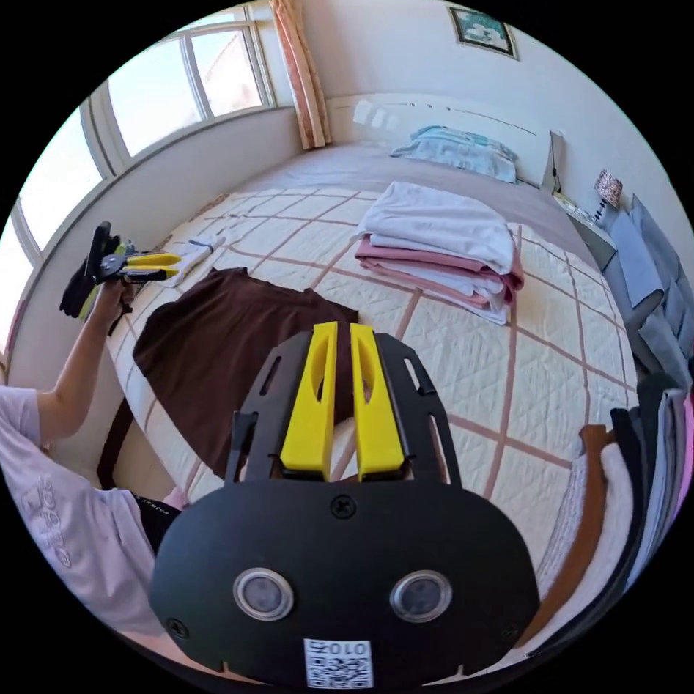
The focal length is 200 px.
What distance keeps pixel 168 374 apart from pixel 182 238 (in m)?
0.862

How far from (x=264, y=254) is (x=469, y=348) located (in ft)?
1.733

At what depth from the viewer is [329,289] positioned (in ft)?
1.280

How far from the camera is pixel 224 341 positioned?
0.346m

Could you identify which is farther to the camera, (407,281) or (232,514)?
(407,281)

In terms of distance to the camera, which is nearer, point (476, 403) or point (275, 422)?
point (275, 422)

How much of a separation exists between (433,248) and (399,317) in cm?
12.6

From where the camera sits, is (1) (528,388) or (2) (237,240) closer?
(1) (528,388)

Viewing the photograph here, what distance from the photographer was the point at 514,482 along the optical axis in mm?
179

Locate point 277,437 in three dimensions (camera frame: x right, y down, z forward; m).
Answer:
(-0.024, 0.031, 0.065)

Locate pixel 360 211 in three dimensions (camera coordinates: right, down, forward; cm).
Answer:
(4.0, -42.1, 56.0)

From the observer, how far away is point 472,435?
0.225 meters

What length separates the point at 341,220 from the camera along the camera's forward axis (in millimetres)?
540

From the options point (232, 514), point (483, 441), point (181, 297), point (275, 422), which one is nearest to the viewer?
point (232, 514)

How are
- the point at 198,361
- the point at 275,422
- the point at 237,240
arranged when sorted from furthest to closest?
the point at 237,240 → the point at 198,361 → the point at 275,422

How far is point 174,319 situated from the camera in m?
0.380

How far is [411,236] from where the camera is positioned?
0.287m

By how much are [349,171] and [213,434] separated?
48.74 inches

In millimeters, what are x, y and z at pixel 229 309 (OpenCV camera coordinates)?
(-249, -81, 393)

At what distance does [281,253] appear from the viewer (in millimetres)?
488

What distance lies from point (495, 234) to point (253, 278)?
1.639 ft

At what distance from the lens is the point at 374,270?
0.404m

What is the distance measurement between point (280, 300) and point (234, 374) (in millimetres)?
166
